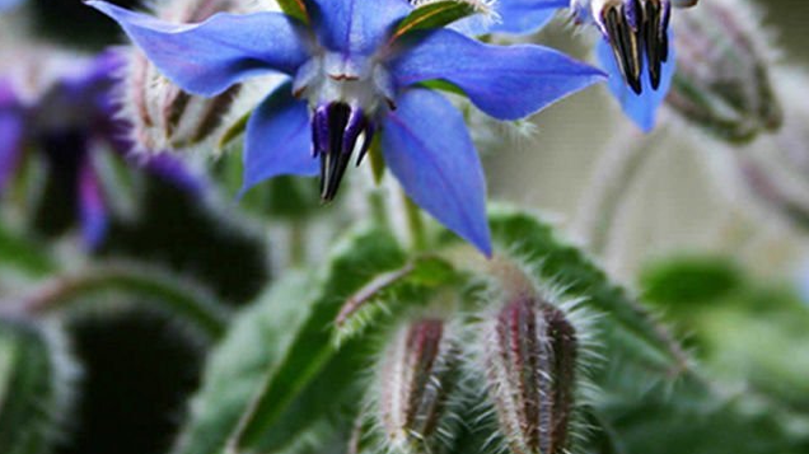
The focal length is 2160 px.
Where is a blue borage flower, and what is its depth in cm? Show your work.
Location: (360, 75)
Endpoints: (89, 3), (597, 79)
Size in pixels = √((597 - 89)² + (79 - 3)²) = 514 px
Real size ≈ 2.4 cm
Distance from the camera = focal length · real size / size in pixels = 2160 · 2.4 / 514 = 10.1 cm
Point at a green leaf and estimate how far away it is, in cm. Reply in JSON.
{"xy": [216, 420], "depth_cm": 11.6}
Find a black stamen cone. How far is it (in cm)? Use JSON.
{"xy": [639, 40], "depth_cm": 9.7}
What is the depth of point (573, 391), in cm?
10.4
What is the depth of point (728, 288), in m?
0.154
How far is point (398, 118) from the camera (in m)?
0.103
